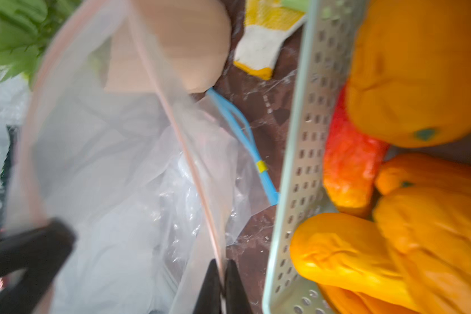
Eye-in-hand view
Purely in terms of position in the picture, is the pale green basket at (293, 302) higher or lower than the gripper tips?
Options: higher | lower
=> lower
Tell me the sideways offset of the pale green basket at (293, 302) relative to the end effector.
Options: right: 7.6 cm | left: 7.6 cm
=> right: 7.6 cm
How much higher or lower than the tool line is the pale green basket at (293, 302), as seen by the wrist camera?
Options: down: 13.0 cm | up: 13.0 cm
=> down: 13.0 cm
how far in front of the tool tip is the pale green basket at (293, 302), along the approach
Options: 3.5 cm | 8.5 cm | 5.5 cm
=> 5.5 cm
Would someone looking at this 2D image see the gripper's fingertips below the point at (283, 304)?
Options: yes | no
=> no
